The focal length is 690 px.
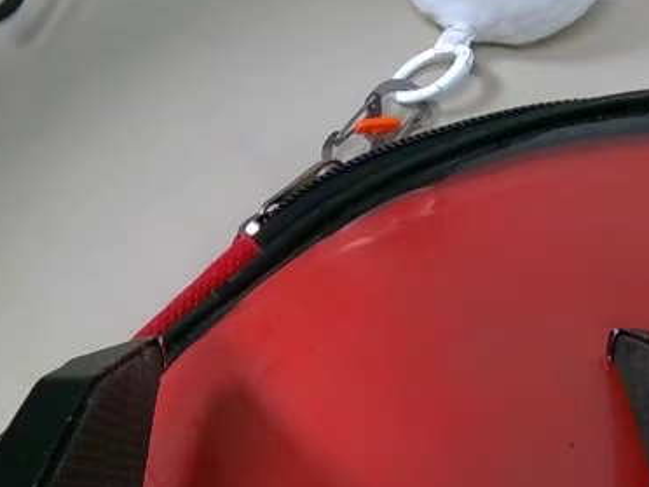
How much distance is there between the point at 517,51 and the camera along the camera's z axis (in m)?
0.18

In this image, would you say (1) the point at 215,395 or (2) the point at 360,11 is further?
(2) the point at 360,11

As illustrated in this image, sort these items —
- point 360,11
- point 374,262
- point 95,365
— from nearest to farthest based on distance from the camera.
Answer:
point 95,365
point 374,262
point 360,11

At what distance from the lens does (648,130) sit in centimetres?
12.5

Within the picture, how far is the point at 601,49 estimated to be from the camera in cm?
17.5

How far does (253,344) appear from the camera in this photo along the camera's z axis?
110 millimetres

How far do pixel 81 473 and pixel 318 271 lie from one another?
57mm

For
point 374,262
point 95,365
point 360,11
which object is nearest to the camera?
point 95,365

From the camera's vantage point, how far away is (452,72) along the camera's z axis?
0.561ft

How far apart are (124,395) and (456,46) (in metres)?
0.13

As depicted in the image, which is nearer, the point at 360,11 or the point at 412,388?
the point at 412,388

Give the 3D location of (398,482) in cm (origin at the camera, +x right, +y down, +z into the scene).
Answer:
(1.1, 3.4, 9.6)

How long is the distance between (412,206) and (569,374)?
0.04 metres

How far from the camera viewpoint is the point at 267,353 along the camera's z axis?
10.9 centimetres

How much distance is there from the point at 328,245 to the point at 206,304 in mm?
23

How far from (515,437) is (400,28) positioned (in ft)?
0.41

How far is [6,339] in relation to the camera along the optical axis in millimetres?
146

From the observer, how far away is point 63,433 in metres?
0.07

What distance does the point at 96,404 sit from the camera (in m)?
0.07

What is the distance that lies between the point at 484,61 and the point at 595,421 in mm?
107

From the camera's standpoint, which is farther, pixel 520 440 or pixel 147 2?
pixel 147 2

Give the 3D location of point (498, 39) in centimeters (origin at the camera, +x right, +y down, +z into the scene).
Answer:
(4.4, -5.2, 18.1)

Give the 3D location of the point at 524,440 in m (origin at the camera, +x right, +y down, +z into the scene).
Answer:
(0.029, 0.028, 0.097)
